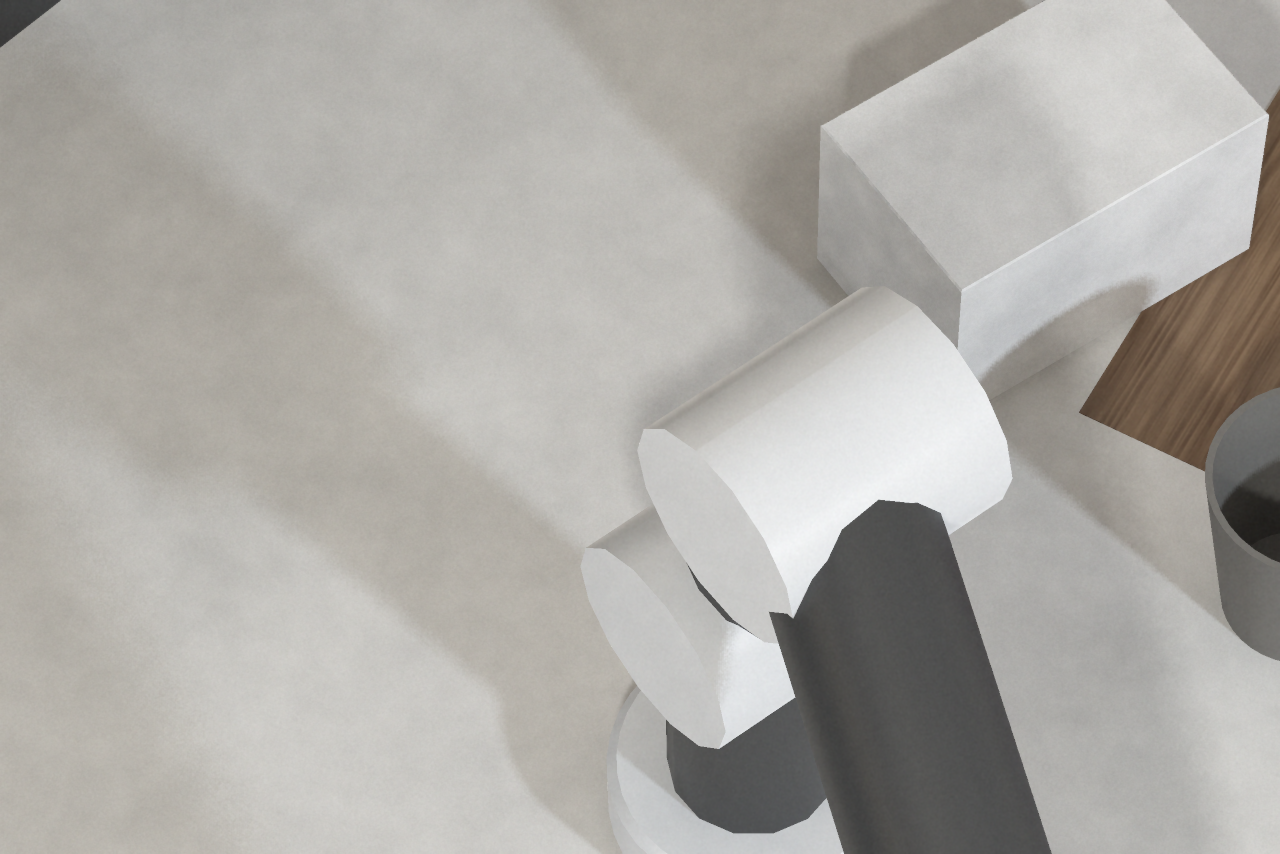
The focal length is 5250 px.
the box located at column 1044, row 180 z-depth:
2.1m
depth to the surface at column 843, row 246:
2.2m
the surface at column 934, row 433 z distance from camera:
1.8m
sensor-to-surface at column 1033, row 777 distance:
2.1m
